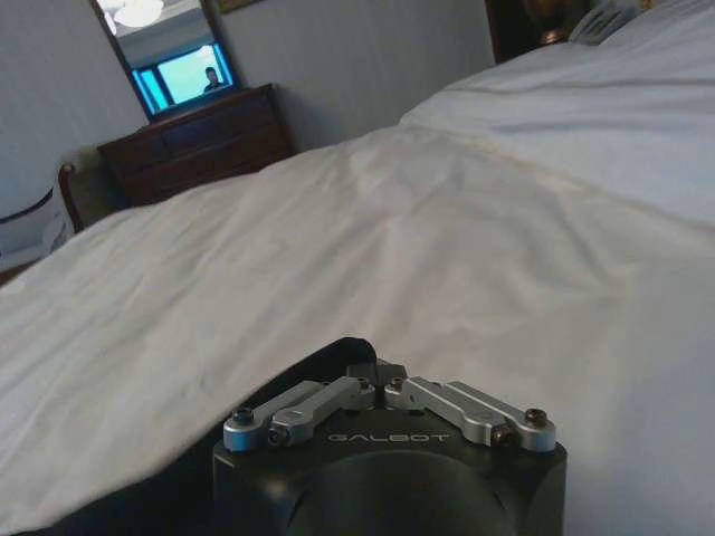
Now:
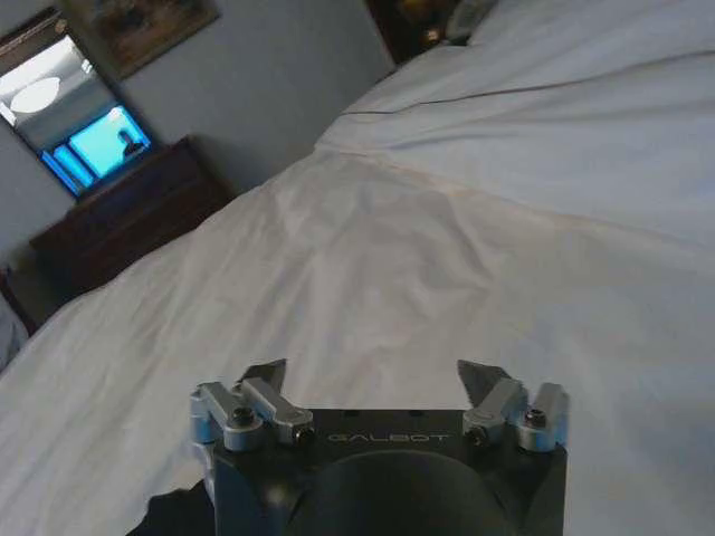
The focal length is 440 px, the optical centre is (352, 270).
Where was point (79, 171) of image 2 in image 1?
[160, 95]
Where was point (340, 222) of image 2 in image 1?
[425, 191]
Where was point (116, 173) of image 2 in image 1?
[193, 104]
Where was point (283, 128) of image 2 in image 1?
[365, 101]
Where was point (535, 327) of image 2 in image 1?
[697, 357]
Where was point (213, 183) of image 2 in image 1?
[284, 135]
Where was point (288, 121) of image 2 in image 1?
[372, 95]
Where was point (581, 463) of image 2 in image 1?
out of view
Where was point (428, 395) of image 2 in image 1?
[528, 402]
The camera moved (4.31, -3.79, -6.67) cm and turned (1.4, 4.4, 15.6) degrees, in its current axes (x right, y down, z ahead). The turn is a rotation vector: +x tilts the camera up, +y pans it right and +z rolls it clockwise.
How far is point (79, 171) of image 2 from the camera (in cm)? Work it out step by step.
Match in image 1: (160, 95)
Lens distortion: small
With the camera's turn undone = (160, 95) rotated by (-1.4, -4.4, -15.6) degrees = (80, 165)
Disparity in y = 165 − 171 = -6 px, too small to triangulate
Depth ≈ 288.0 cm
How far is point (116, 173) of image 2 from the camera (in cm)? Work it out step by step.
Match in image 1: (193, 104)
Lens distortion: small
With the camera's turn undone = (193, 104) rotated by (-1.4, -4.4, -15.6) degrees = (116, 165)
Disparity in y = 165 − 173 = -8 px, too small to triangulate
Depth ≈ 294.6 cm
